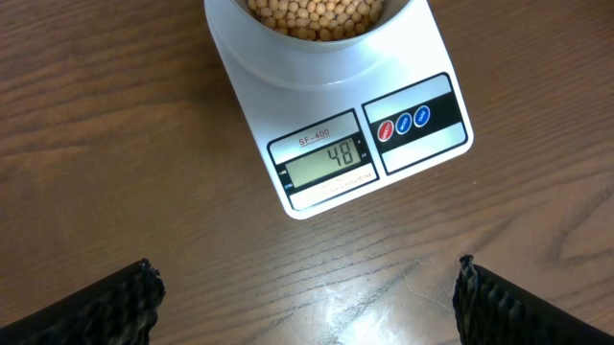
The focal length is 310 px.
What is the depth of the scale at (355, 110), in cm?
22.1
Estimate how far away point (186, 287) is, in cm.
23.8
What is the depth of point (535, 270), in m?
0.25
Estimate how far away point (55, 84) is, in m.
0.23
